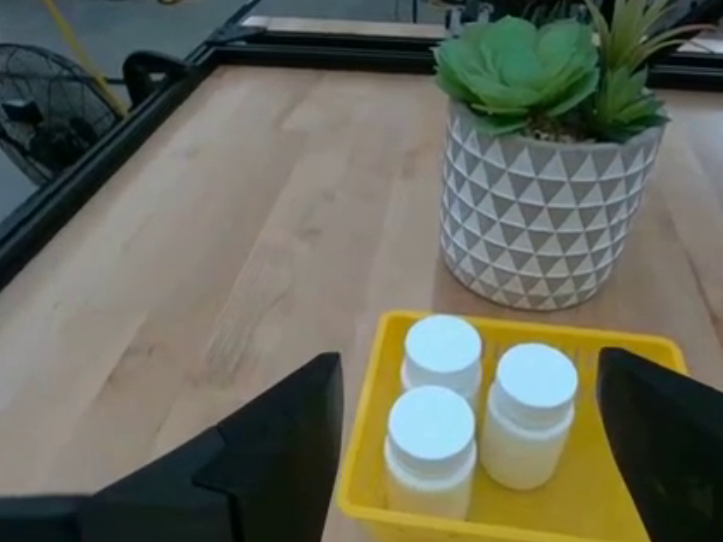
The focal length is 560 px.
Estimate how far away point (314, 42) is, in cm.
72.1
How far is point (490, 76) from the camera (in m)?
0.302
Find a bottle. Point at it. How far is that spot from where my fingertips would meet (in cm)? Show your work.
Where the fingertips would meet: at (466, 370), depth ≈ 11.0 cm
Bottle: at (532, 408), depth ≈ 23.5 cm
Ahead = object depth − fingertip depth = 23.5 − 11.0 = 12.5 cm
Right of the fingertips ≈ 3.9 cm
Down from the fingertips ≈ 3.8 cm
Straight-line distance = √(ahead² + right² + down²) = √(12.5² + 3.9² + 3.8²) = 13.6 cm
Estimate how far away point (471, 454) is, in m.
0.229
